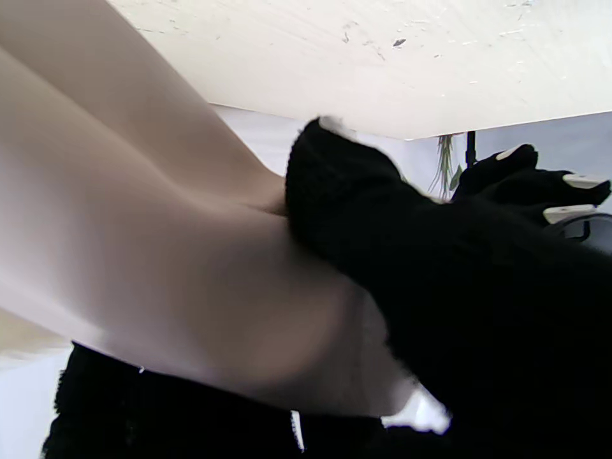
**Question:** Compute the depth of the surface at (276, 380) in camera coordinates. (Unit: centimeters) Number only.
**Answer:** 7.7

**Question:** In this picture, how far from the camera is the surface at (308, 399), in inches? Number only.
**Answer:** 3.1

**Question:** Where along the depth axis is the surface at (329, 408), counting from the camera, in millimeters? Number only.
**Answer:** 80

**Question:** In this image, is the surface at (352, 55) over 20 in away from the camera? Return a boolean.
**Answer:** false

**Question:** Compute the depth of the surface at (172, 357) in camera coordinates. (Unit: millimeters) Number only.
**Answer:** 75

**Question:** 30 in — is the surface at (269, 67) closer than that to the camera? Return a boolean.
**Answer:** true

